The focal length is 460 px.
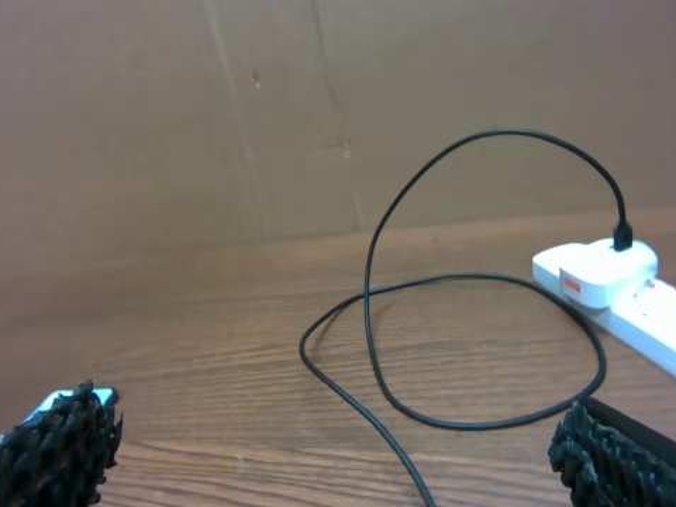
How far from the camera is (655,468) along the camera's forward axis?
0.069 meters

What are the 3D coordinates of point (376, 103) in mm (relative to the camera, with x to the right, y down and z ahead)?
(49, -190, 576)

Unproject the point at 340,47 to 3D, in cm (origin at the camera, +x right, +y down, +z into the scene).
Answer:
(0.3, -25.3, 55.7)

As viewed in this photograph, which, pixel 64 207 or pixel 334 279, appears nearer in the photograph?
pixel 334 279

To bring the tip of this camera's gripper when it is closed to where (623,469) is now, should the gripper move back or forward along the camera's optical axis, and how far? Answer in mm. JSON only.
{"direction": "back", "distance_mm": 18}

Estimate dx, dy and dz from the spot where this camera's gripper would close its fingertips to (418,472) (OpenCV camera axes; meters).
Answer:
(0.050, 0.105, 0.194)

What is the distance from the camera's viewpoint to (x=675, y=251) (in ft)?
1.451

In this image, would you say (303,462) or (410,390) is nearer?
(303,462)

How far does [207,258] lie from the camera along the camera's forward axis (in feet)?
2.247

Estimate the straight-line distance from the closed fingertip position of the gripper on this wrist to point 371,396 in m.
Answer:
0.276

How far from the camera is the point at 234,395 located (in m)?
0.393

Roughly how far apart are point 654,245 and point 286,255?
43.3 centimetres

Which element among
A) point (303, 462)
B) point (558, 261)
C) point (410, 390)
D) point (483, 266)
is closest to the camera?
point (303, 462)

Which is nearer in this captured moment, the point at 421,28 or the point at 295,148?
the point at 421,28

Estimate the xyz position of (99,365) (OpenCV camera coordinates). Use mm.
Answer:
(-251, 117, 483)

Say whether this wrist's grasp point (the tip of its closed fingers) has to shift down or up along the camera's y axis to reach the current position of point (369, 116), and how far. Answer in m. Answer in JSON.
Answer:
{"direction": "up", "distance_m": 0.210}

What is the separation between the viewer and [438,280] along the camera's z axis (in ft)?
1.601

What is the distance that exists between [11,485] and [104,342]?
511mm

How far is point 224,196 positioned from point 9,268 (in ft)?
1.588

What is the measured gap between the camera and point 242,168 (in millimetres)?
661

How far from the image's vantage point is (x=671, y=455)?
6.7cm

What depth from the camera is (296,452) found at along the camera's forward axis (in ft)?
1.063

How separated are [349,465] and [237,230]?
47.0 cm

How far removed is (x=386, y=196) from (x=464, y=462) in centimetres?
39.8

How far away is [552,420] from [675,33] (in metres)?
0.438

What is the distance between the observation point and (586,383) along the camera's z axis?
1.056 ft

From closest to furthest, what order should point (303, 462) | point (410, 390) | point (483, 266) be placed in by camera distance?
point (303, 462) < point (410, 390) < point (483, 266)
